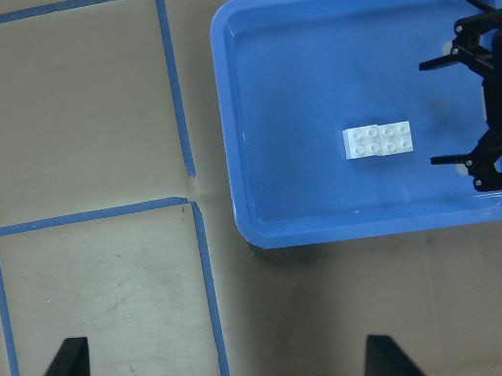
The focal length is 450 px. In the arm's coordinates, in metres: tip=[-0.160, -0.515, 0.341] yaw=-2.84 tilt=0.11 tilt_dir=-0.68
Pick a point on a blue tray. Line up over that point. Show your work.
Blue tray: pixel (316, 60)
Where the gripper would land: (224, 224)
Error right in the image: about 0.103 m
Error up in the image: about 0.182 m
Image right, in the arm's axes = (cos(yaw), sin(yaw)) = (cos(-2.84), sin(-2.84)) = (-0.955, -0.297)
Image up, in the arm's axes = (-sin(yaw), cos(yaw)) = (0.297, -0.955)
Move = error right * image right + error up * image up = 0.103 * (-0.955, -0.297) + 0.182 * (0.297, -0.955) = (-0.044, -0.204) m
Target = tip + move = (-0.160, -0.515) + (-0.044, -0.204) = (-0.204, -0.719) m
Length of the move = sqrt((-0.044)^2 + (-0.204)^2) = 0.209 m
Already lined up (within 0.02 m)? 0.209 >= 0.02, so no
